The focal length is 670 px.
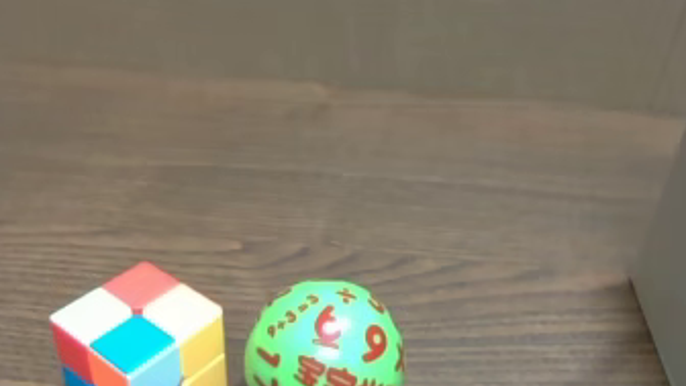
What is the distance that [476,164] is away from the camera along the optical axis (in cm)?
49.5

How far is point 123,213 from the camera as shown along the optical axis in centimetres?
41.7

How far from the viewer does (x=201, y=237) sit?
39.9cm

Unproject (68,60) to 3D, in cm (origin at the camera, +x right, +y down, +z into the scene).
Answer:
(-25.1, -12.1, 61.1)

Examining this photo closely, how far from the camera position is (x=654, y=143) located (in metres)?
0.538

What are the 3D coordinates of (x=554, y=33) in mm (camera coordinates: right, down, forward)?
(179, -135, 566)

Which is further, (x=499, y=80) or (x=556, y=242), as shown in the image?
(x=499, y=80)

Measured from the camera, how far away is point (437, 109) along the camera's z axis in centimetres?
57.5

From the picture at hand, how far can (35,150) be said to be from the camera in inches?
18.94

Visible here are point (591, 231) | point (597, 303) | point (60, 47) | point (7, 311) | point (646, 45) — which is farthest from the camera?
point (60, 47)

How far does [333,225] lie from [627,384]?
19.0 cm

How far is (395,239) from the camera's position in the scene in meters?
0.407

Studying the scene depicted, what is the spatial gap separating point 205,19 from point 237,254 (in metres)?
0.275

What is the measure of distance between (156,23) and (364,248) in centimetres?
31.6

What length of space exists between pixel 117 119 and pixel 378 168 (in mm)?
214

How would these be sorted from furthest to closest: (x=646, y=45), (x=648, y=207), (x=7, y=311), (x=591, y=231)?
1. (x=646, y=45)
2. (x=648, y=207)
3. (x=591, y=231)
4. (x=7, y=311)

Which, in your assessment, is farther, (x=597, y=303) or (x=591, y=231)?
(x=591, y=231)

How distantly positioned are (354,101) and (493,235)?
0.213 metres

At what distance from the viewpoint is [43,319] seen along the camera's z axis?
332mm

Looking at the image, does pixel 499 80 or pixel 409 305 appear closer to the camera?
pixel 409 305

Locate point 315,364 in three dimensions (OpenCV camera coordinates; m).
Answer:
(-0.010, 0.063, 0.242)

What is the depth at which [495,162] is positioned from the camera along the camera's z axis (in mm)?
497

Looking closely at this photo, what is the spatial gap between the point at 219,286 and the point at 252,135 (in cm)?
18.3
